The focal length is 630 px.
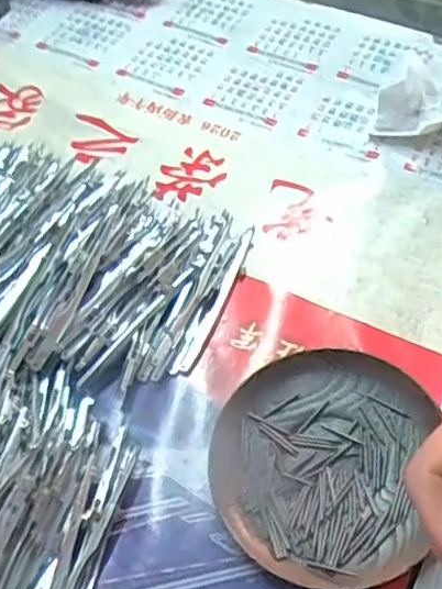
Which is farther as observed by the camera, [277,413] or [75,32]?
[75,32]

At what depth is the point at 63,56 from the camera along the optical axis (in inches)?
21.10

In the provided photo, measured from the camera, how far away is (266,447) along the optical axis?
0.327 meters

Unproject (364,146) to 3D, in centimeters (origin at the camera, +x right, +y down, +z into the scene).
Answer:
(10.4, -10.7, 44.5)

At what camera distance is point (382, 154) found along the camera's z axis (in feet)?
1.434

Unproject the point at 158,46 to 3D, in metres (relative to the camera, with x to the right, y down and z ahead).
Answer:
(-0.053, -0.212, 0.533)

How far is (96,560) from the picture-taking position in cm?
31.0

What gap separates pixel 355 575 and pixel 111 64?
1.394 ft

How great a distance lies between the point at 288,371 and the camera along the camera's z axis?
344mm

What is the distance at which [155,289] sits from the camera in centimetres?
37.5

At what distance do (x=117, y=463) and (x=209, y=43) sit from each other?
0.361 meters

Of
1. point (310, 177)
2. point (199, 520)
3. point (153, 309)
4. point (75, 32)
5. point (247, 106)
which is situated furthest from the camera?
point (75, 32)

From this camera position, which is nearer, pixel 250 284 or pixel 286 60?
pixel 250 284

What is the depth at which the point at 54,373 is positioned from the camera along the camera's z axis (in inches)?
14.21

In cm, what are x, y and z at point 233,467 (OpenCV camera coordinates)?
(0.7, 8.6, 31.9)

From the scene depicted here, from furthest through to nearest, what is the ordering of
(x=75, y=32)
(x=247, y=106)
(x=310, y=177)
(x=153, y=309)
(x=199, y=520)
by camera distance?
(x=75, y=32)
(x=247, y=106)
(x=310, y=177)
(x=153, y=309)
(x=199, y=520)

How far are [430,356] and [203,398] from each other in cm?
13.0

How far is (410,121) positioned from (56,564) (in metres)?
0.353

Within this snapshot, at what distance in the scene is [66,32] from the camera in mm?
552

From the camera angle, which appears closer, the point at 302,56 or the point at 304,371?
the point at 304,371

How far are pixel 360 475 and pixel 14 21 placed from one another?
484 millimetres

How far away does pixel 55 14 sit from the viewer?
56.5 cm

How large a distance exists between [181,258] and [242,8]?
28.9cm
